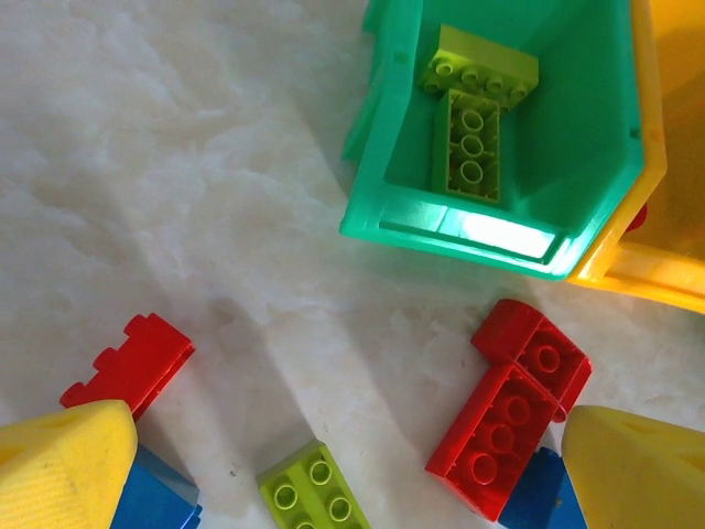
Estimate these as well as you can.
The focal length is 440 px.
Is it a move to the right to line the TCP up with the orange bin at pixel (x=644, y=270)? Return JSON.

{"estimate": true}

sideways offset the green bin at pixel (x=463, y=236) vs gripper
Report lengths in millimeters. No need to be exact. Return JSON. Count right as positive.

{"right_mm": 54}

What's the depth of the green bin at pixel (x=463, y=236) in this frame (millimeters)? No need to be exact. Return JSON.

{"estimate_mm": 206}

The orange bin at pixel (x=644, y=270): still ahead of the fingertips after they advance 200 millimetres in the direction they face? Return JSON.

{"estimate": false}

